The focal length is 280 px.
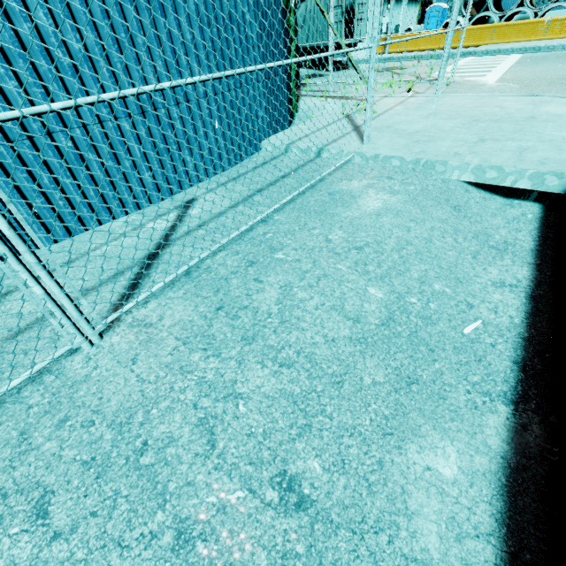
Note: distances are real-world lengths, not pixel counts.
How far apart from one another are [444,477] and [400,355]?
0.76 metres

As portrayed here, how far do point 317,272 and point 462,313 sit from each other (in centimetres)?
132

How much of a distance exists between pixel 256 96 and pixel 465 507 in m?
6.20

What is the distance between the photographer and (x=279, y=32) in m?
5.83

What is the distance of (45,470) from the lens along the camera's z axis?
154 centimetres

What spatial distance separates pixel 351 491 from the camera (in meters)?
1.51

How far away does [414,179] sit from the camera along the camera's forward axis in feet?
13.1

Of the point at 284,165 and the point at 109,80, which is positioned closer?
the point at 109,80

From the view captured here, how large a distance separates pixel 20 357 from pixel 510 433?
3455mm

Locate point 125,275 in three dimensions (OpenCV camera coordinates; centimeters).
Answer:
(-160, -8, 287)

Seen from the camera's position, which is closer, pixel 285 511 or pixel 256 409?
pixel 285 511

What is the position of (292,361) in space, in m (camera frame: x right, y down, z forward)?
(0.06, 0.54, 1.96)

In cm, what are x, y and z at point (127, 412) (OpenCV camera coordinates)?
(-96, 80, 175)

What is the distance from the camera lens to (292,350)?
6.60ft

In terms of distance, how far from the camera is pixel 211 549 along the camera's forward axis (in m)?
1.29

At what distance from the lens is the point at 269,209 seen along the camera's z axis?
11.1 ft

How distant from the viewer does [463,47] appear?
2131 centimetres

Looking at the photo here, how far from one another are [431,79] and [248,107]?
29.9 feet

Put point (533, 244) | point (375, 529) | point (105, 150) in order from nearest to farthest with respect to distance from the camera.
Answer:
point (375, 529) < point (533, 244) < point (105, 150)

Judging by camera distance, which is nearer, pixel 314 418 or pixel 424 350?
pixel 314 418

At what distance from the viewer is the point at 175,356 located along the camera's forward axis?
80.1 inches

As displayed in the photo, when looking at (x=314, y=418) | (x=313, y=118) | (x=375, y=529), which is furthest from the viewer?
(x=313, y=118)

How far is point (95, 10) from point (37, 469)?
4.17 m
